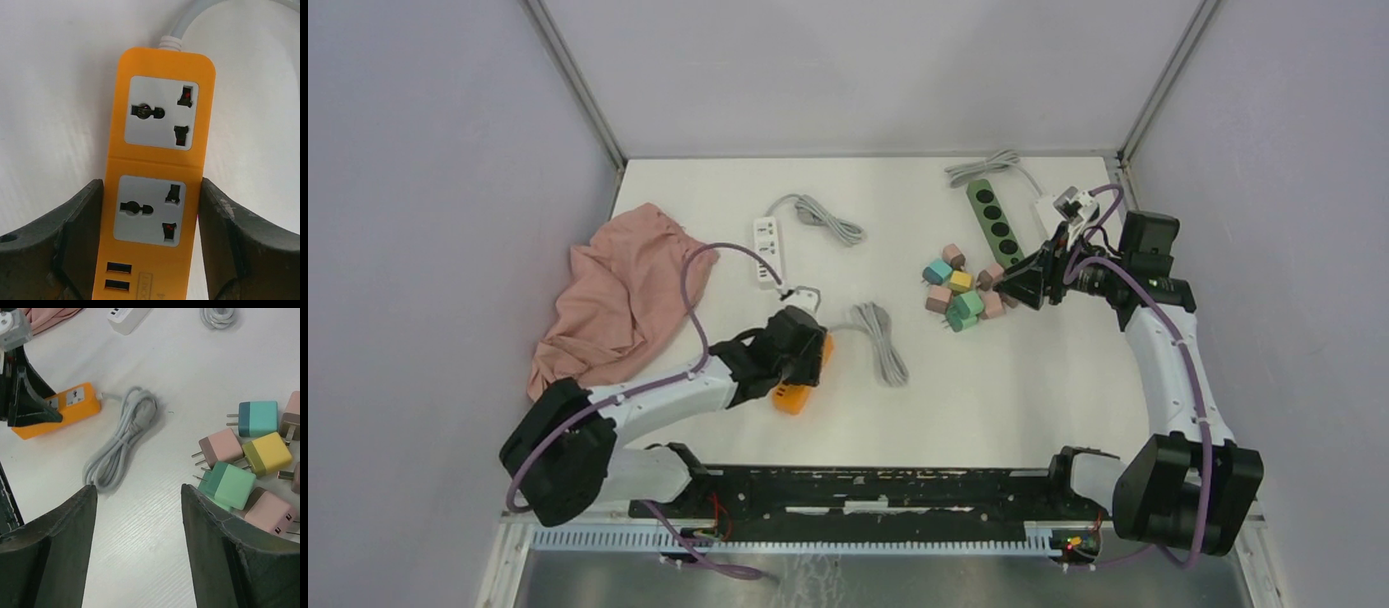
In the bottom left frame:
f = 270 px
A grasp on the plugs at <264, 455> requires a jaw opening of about 4.5 cm.
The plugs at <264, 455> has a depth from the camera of 31.3 cm.
